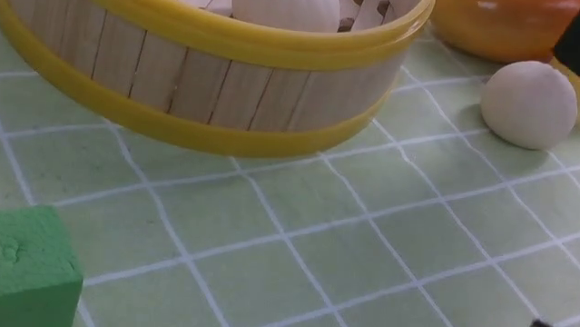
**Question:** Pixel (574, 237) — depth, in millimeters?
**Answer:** 419

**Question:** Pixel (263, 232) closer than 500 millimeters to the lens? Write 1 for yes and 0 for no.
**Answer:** 1

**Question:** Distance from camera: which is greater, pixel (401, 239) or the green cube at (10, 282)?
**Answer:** pixel (401, 239)

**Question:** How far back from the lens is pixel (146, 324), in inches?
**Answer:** 11.3

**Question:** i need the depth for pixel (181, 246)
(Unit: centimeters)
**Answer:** 32.0

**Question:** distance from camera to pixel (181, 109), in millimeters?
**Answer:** 353

